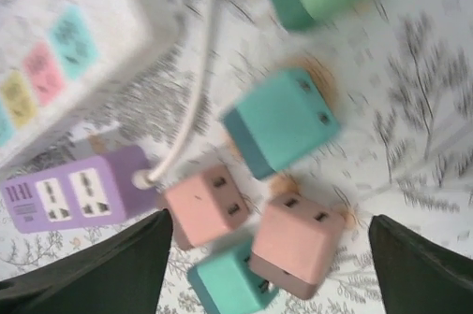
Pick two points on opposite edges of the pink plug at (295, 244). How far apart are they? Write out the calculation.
Actual size ≈ 4.9 cm
Opposite edges: (277, 285), (314, 202)
Size in the image = √((314 − 277)² + (285 − 202)²) = 91 px
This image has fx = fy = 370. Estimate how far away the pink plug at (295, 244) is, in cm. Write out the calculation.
Depth = focal length × actual size / size in the image = 370 × 4.9 / 91 = 19.9 cm
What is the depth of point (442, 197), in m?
0.172
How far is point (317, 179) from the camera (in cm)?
20.1
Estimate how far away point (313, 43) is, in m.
0.182
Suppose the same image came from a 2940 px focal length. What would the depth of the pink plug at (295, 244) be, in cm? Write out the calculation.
Depth = focal length × actual size / size in the image = 2940 × 4.9 / 91 = 158.3 cm
